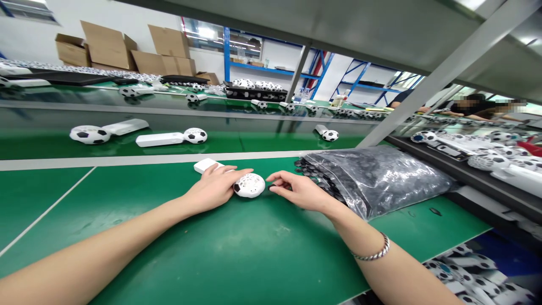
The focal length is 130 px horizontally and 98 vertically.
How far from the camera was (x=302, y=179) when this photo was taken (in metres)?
0.228

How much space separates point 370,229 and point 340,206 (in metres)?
0.056

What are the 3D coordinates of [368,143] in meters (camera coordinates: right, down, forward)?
(0.390, -0.048, 0.509)

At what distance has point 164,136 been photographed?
388mm

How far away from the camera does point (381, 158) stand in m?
0.396

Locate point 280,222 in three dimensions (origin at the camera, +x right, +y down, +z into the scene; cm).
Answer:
(2.6, 17.9, 25.5)

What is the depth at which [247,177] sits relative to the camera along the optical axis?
0.265m

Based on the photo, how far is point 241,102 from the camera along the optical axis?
1053 mm

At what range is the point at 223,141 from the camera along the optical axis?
0.559 meters

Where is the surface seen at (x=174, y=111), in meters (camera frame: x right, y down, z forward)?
(-0.643, -0.378, 0.924)

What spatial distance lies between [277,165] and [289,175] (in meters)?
0.156

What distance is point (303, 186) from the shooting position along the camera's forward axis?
21.9 cm

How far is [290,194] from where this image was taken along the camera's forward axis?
228mm

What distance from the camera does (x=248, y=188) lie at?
25.2cm
